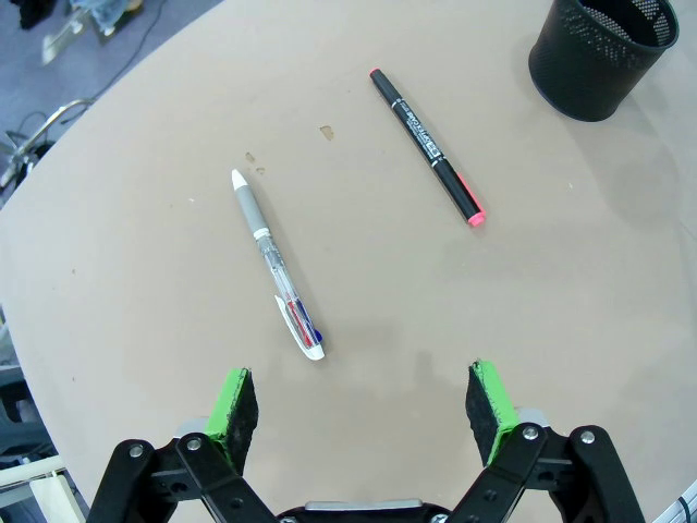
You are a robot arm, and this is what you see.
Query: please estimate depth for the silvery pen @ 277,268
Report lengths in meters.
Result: 0.254 m
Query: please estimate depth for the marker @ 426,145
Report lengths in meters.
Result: 0.248 m
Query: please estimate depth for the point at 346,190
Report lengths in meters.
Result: 0.260 m
